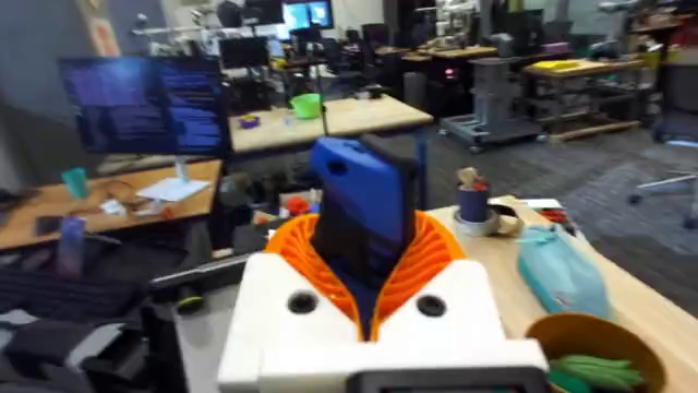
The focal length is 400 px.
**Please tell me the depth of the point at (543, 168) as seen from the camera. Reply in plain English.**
The distance from the camera to the point at (543, 168) comes out to 3.40 m.

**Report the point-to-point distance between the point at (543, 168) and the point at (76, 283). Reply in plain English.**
The 3D distance between the point at (543, 168) and the point at (76, 283) comes to 3.41 m.

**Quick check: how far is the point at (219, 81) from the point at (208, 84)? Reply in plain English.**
The actual distance between the point at (219, 81) and the point at (208, 84) is close to 0.04 m.

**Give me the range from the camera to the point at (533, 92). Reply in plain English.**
The point at (533, 92) appears at a camera distance of 4.54 m.

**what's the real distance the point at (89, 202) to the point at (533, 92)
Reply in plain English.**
Measured in 3D, the distance from the point at (89, 202) to the point at (533, 92) is 4.44 m.

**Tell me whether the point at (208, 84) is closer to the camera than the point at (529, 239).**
nope

